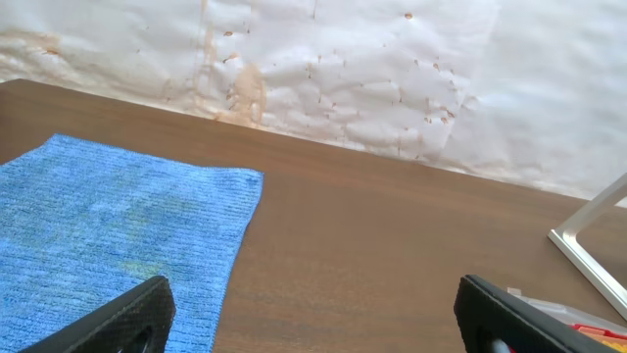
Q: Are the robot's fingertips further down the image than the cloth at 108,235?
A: Yes.
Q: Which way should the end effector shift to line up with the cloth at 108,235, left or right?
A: Left.
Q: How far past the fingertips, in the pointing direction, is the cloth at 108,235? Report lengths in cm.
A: 16.8 cm.
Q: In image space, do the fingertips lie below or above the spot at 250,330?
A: Above.
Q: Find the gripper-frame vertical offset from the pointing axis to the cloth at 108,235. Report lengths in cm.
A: Down: 11.5 cm.
